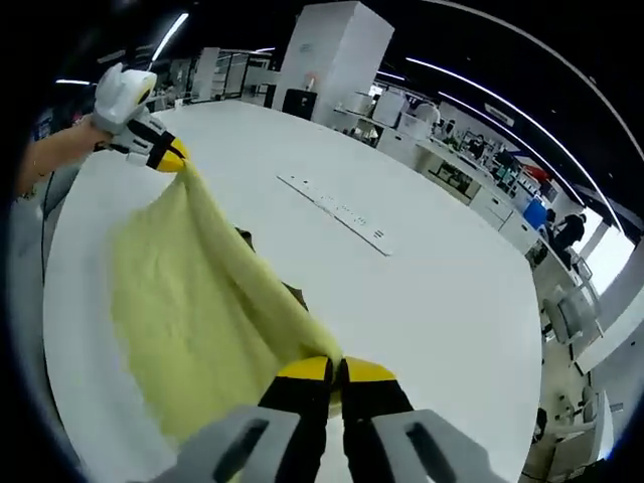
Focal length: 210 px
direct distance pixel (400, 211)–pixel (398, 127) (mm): 1993
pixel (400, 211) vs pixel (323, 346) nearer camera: pixel (323, 346)
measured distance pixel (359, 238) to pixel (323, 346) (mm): 246
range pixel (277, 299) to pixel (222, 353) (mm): 77
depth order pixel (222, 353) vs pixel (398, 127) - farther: pixel (398, 127)
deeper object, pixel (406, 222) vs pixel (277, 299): pixel (406, 222)
